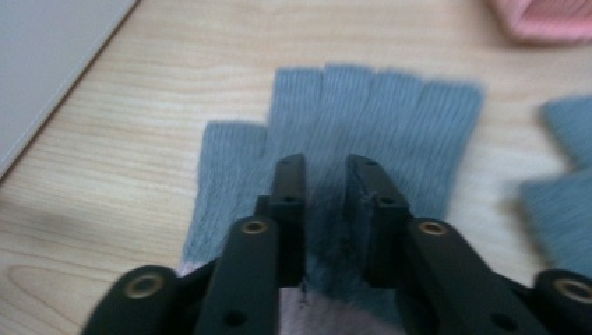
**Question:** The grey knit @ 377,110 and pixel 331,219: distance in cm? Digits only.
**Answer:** 4.5

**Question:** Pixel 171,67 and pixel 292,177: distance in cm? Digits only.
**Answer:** 13.8

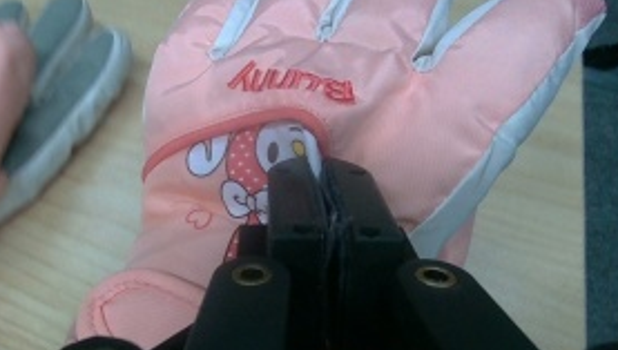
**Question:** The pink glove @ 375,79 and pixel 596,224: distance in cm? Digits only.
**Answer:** 101.1

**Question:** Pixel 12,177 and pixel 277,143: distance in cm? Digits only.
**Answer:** 13.8

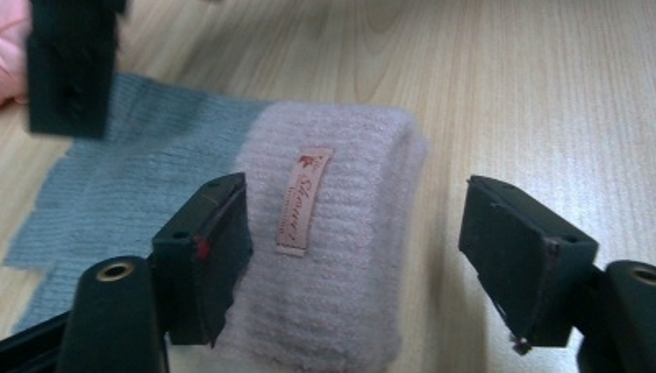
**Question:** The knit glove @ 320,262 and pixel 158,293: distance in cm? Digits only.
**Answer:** 4.6

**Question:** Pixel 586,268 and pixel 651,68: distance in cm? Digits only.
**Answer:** 11.7

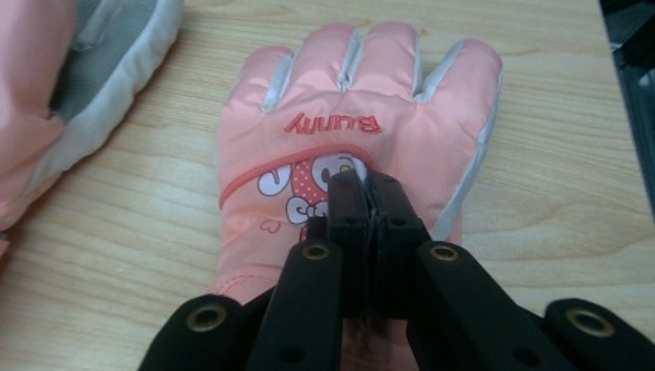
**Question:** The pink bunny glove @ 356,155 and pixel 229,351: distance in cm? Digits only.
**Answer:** 7.5

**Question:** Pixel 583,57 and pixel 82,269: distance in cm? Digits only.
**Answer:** 27.2

